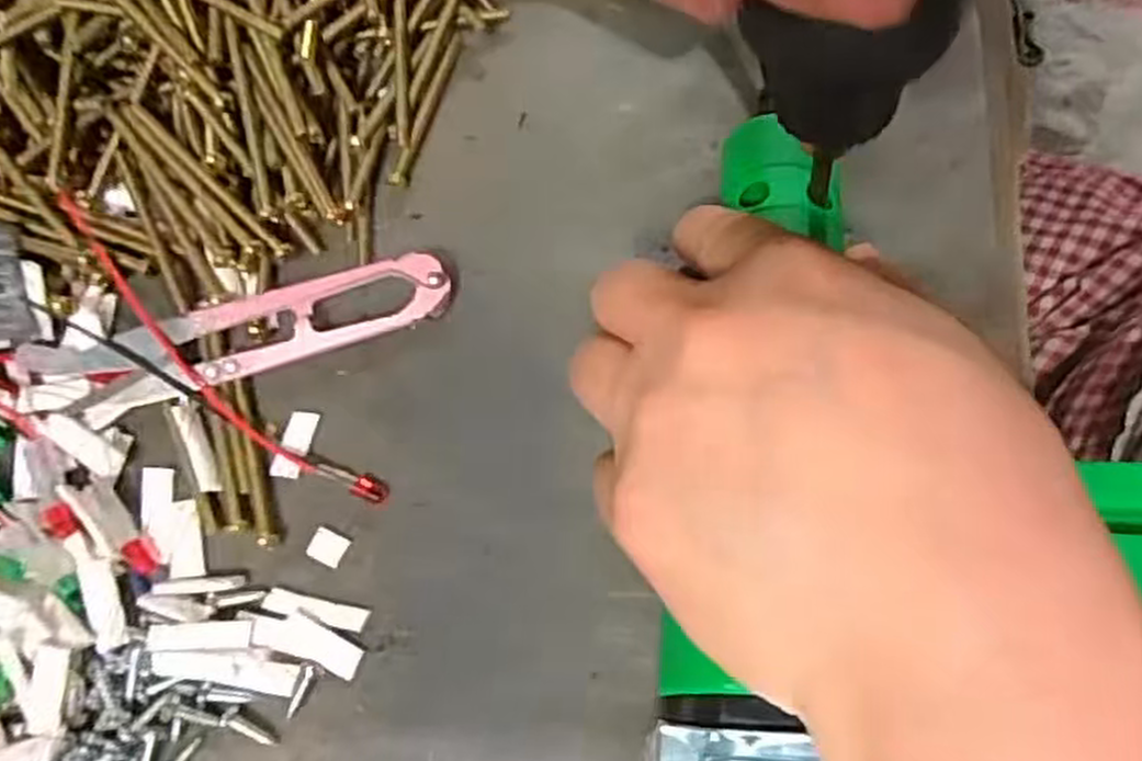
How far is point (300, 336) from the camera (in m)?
0.222
